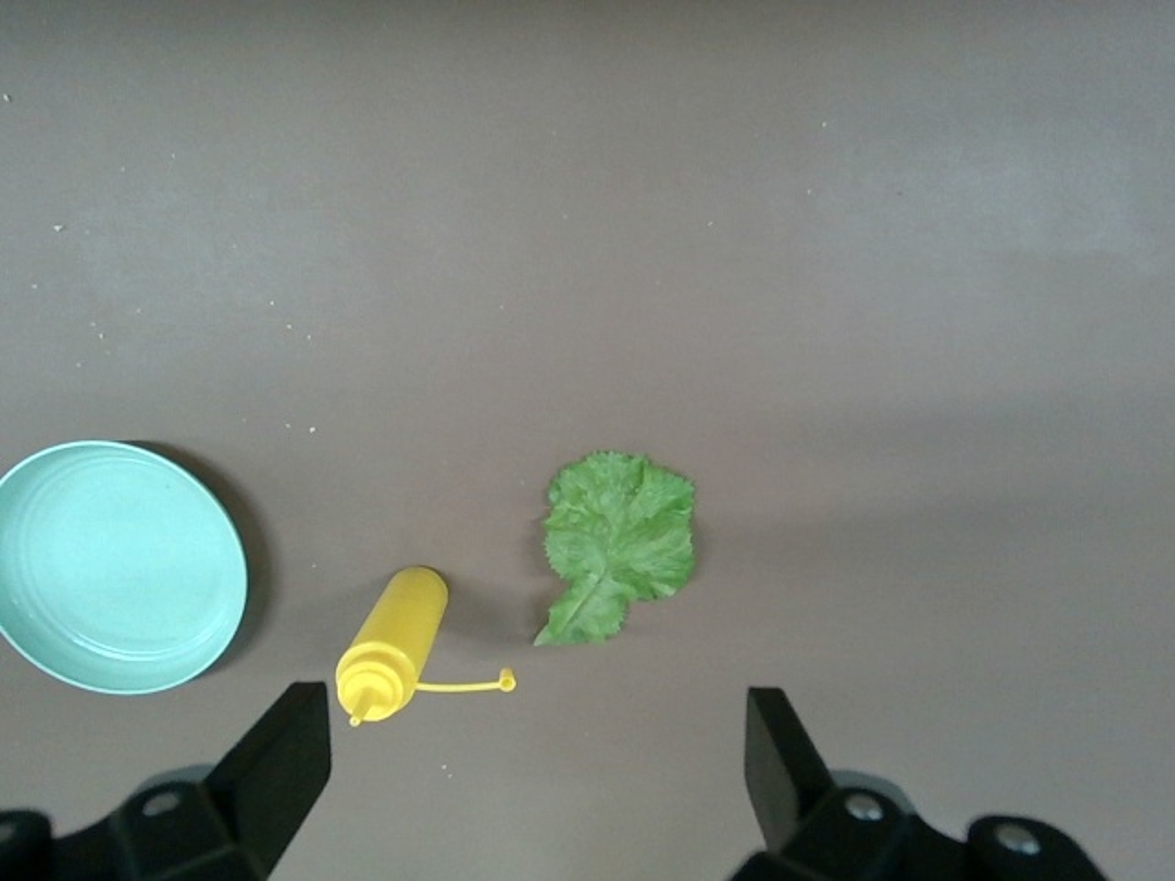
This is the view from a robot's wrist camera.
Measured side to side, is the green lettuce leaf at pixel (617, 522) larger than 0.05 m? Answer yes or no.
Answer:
yes
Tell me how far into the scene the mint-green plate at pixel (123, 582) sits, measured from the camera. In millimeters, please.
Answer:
Roughly 547 mm.
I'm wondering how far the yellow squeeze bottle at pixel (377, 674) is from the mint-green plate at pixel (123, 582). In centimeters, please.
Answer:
Around 28.1 cm, point to point.
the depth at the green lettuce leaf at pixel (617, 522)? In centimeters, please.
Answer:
53.4 cm, roughly.
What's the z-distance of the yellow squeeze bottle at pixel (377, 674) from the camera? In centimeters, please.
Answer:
About 40.5 cm.
